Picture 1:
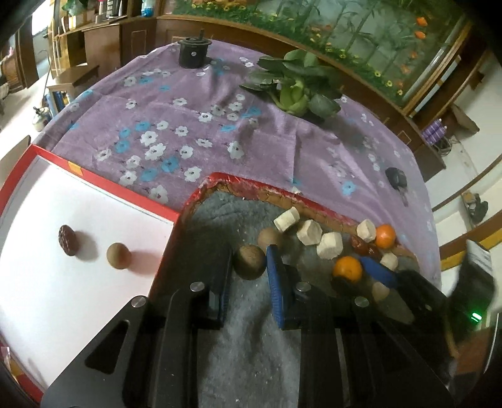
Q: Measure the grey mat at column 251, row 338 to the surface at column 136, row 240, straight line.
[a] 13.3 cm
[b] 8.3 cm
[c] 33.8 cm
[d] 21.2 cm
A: a
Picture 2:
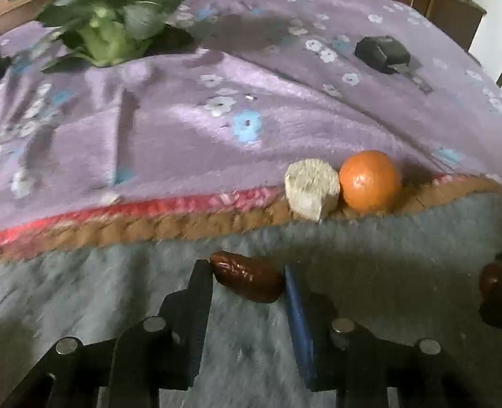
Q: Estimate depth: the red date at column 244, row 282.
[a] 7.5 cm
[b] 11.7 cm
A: b
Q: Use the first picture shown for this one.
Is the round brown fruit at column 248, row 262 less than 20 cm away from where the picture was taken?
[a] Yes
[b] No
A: a
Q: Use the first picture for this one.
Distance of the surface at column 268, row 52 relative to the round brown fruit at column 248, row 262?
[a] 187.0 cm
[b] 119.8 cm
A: b
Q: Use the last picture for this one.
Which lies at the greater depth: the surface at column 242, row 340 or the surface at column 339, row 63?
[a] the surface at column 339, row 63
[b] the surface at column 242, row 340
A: a
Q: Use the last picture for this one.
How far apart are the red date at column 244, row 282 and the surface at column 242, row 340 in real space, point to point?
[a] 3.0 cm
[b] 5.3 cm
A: a
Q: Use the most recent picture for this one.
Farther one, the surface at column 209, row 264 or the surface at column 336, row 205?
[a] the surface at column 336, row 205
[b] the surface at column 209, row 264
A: a
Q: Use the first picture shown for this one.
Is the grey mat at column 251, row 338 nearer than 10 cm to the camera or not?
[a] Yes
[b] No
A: b
